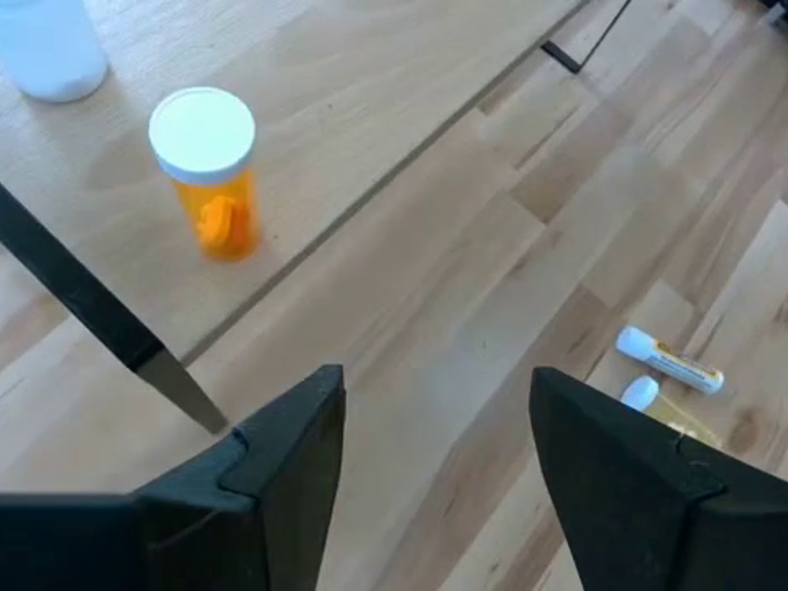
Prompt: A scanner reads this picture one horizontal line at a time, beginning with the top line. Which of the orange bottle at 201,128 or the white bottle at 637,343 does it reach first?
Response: The orange bottle

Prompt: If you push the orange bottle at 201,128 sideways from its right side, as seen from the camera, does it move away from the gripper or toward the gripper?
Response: Away from the gripper

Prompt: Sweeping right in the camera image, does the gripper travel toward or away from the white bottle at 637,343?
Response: Toward

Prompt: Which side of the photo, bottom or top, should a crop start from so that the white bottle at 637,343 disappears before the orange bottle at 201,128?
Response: Bottom

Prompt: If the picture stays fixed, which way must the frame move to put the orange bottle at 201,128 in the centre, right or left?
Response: Left

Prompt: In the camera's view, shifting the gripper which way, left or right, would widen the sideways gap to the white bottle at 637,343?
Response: Left

